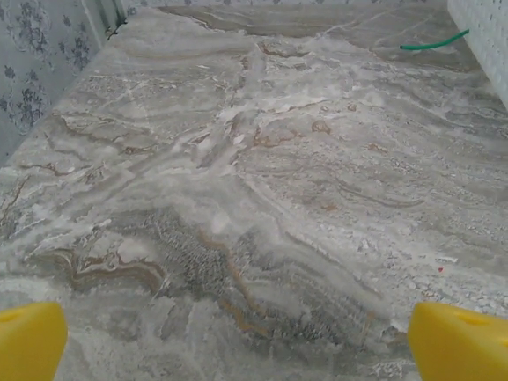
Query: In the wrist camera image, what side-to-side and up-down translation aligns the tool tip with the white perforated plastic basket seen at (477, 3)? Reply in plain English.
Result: Jog 0.197 m right and 0.091 m up.
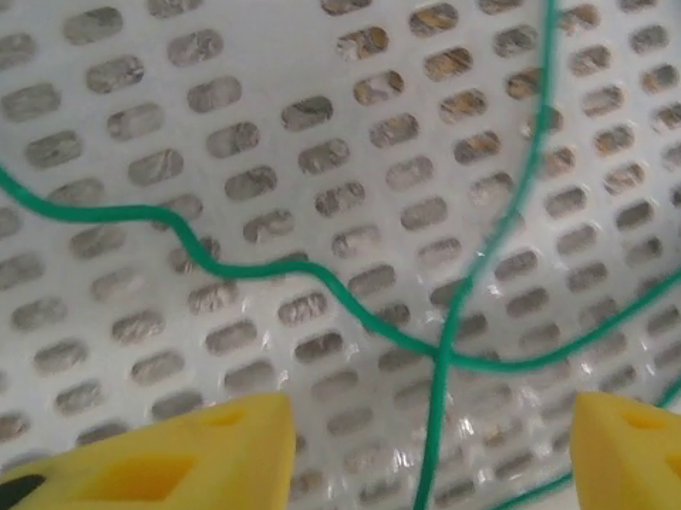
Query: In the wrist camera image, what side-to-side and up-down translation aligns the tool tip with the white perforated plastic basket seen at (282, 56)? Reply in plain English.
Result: Jog 0.030 m left and 0.052 m up.
